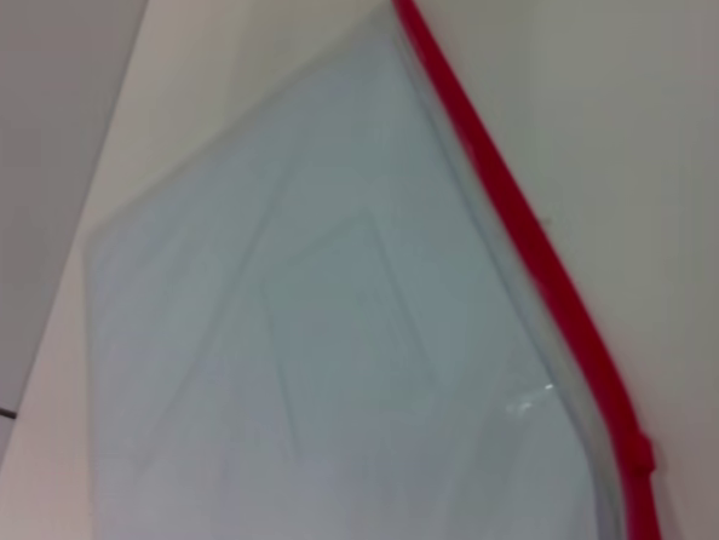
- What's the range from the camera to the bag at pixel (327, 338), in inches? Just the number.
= 11.6
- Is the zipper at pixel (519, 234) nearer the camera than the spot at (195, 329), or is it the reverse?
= zipper at pixel (519, 234)
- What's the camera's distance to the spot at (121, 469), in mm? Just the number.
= 344
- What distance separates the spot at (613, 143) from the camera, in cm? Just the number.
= 24.7
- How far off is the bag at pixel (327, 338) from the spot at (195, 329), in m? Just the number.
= 0.086
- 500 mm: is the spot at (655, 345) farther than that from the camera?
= no
